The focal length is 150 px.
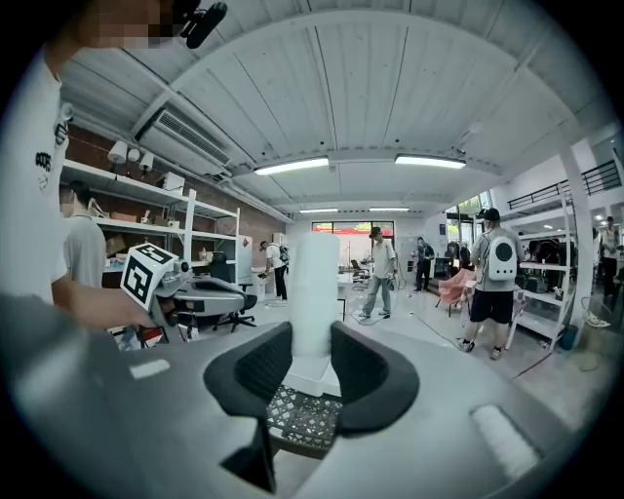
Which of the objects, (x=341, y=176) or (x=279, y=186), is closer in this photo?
(x=341, y=176)

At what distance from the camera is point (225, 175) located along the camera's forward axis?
89.67 inches

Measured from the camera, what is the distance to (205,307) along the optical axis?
178 millimetres

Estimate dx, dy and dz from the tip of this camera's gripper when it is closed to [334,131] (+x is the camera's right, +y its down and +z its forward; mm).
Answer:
(298, -1665, 1576)

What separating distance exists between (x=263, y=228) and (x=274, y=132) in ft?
9.732

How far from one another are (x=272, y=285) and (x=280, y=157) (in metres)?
3.117

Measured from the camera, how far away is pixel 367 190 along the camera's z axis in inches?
140.25

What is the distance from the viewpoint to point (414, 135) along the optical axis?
1523mm

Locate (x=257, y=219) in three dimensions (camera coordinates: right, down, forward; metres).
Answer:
(-1.586, -0.835, 4.002)

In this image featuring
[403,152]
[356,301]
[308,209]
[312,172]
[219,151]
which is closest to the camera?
[219,151]

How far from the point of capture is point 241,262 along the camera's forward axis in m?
2.583

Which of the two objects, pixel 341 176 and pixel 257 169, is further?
pixel 341 176

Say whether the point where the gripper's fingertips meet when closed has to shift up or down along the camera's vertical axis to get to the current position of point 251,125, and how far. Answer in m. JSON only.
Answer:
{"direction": "up", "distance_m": 1.679}

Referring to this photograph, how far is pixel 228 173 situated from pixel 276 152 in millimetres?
1006

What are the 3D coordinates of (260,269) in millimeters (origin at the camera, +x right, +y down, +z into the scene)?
(-1350, 525, 3625)

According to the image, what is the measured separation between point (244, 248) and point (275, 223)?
250.0 cm

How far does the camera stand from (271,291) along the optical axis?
3919 mm

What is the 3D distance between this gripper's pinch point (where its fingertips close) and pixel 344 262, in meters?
5.059

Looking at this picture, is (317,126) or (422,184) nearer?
(317,126)

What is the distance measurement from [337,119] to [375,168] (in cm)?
137.6

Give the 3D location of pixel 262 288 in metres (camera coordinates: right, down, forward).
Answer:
(-1.220, 0.961, 3.365)

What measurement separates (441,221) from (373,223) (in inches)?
106.37

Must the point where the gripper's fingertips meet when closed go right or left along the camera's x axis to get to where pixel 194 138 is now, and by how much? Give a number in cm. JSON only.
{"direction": "left", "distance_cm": 148.5}

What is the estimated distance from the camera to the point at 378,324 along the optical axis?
2.215m

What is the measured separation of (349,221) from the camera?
4.973 meters

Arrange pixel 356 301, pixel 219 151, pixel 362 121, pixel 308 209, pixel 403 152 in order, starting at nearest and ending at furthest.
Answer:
pixel 362 121 < pixel 219 151 < pixel 403 152 < pixel 356 301 < pixel 308 209

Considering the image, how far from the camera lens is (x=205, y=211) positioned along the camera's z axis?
1.969 metres
